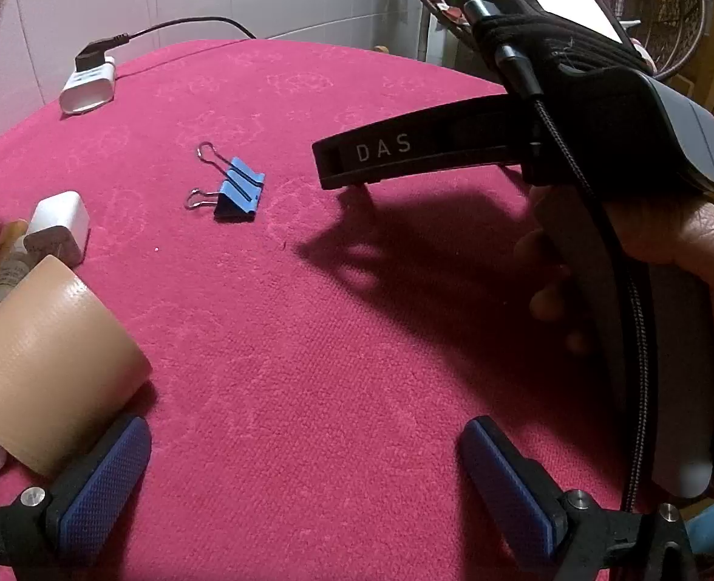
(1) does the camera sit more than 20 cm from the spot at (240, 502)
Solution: nope
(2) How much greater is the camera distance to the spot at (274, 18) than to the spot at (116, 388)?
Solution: 53.8 cm
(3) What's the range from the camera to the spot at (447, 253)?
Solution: 16.7 cm
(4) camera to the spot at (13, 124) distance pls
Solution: 25.2 cm
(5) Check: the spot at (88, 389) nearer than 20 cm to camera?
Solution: yep
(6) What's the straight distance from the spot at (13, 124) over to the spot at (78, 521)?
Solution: 44.7 cm
